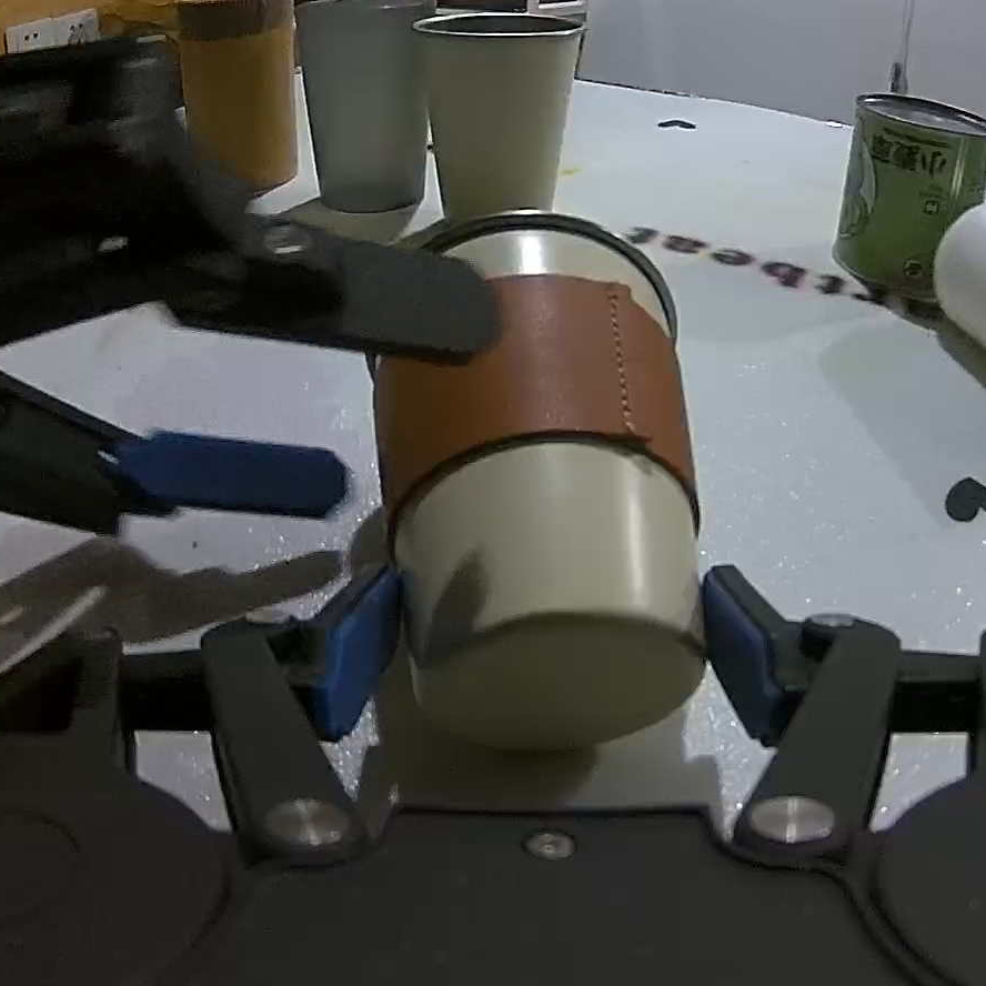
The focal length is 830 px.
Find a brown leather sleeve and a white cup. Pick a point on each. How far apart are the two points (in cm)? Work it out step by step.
Brown leather sleeve: at (579, 363), depth ≈ 13.4 cm
White cup: at (497, 78), depth ≈ 34.5 cm
Gap across the image ≈ 13.3 cm
Depth gap = 34.5 - 13.4 = 21.1 cm
Distance = √(gap across the image² + depth gap²) = √(13.3² + 21.1²) = 24.9 cm
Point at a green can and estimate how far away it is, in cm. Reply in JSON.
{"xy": [924, 158], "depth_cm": 33.1}
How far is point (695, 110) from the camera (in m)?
0.655
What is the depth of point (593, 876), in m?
0.052
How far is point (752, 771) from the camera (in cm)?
15.8
